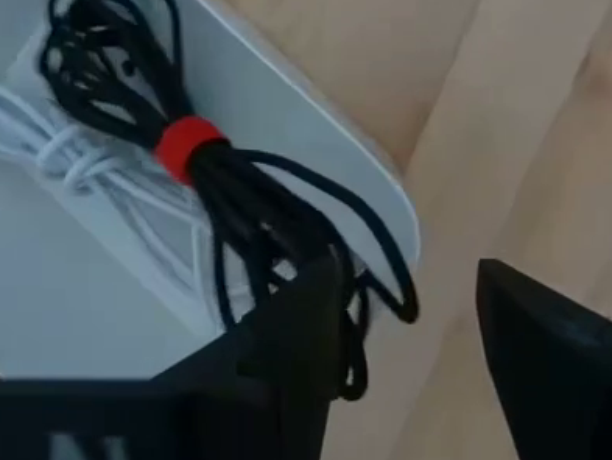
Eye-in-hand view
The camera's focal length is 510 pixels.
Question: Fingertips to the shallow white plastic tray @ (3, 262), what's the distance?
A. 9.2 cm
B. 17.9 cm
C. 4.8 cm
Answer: B. 17.9 cm

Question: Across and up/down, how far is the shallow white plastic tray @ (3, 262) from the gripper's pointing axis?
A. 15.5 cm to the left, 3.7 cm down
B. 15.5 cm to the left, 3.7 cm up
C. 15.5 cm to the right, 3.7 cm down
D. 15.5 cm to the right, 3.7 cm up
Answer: A. 15.5 cm to the left, 3.7 cm down

